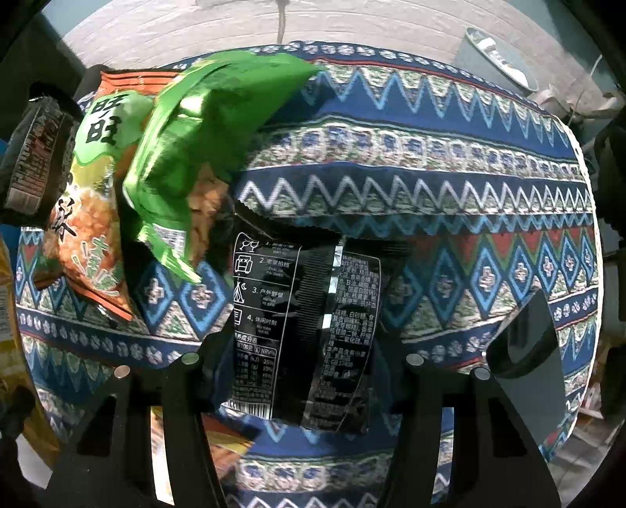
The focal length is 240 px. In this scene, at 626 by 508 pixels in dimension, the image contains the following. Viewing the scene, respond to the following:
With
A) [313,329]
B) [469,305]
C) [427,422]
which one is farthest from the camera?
[469,305]

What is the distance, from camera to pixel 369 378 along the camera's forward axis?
85mm

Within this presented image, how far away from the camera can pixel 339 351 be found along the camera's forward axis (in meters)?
0.090

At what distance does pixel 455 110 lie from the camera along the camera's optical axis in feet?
0.418

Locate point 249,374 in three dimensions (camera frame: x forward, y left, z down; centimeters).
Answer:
(8.9, 2.2, 5.0)

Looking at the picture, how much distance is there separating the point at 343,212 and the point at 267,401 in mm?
101

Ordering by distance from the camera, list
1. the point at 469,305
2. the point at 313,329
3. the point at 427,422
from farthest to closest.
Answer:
the point at 469,305 > the point at 313,329 > the point at 427,422

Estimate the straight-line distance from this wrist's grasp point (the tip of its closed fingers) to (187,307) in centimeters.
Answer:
7.2

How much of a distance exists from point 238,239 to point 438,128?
14.3cm

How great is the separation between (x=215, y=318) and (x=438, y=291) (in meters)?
0.130

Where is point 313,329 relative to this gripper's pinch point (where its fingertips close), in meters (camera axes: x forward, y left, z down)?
(-0.035, -0.003, -0.006)

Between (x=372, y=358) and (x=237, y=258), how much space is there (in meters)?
0.070

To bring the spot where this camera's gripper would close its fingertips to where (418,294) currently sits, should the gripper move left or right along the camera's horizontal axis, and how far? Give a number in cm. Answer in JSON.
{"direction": "right", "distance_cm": 6.3}

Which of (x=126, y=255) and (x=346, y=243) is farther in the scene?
(x=126, y=255)

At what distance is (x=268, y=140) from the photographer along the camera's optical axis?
133 mm

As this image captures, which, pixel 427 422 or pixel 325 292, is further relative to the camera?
pixel 325 292

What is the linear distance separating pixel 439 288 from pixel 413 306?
19mm

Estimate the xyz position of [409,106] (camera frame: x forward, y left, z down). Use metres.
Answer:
(0.129, -0.071, -0.098)

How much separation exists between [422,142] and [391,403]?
142 millimetres

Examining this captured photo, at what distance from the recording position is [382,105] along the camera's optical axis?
130 mm

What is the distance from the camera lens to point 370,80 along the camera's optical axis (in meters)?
0.132

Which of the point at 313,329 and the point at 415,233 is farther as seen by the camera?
the point at 415,233

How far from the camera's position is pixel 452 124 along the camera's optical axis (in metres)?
0.127

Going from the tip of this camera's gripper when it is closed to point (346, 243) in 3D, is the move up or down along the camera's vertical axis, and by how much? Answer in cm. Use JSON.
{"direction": "up", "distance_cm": 4.1}

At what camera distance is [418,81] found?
0.427 feet

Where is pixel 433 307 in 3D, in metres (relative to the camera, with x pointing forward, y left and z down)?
(0.121, -0.074, 0.031)

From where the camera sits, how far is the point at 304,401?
87 mm
